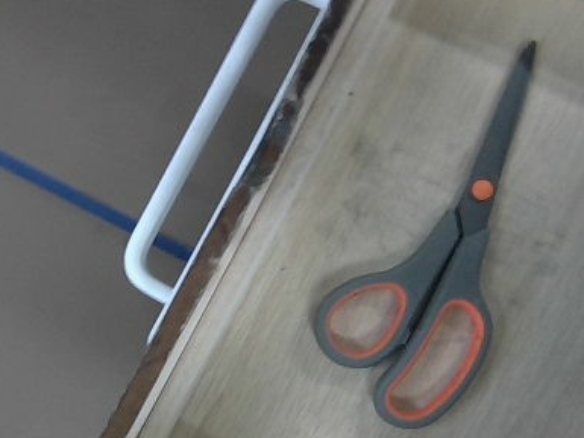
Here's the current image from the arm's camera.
<question>Along the viewing direction, how far away is pixel (278, 176), in centimeters? Tell me briefly.</question>
<answer>Close to 31.9 cm.</answer>
<question>Give the depth of pixel (496, 81) relative to the camera. Report lengths in centimeters. Answer in a sentence.</question>
<answer>Its depth is about 36.5 cm.</answer>
<question>What's the camera depth reading for pixel (490, 358), in centimeters? Tell me briefly.</question>
<answer>Roughly 34.9 cm.</answer>
<question>What's the camera depth reading for pixel (235, 275), in centimeters? Tell me briefly.</question>
<answer>Roughly 31.8 cm.</answer>
<question>What's the z-distance of pixel (442, 275) from the camera, in centimeters? Answer in a sentence.</question>
<answer>The camera is 34.9 cm from pixel (442, 275).</answer>
<question>If I drew a straight line from pixel (496, 81) to pixel (490, 358), how long would it be, in centimeters? Tell me briefly.</question>
<answer>Approximately 13.8 cm.</answer>
<question>In this picture, how far from the camera is pixel (518, 76), in centimeters? Tell me briefly.</question>
<answer>36.4 cm, roughly.</answer>
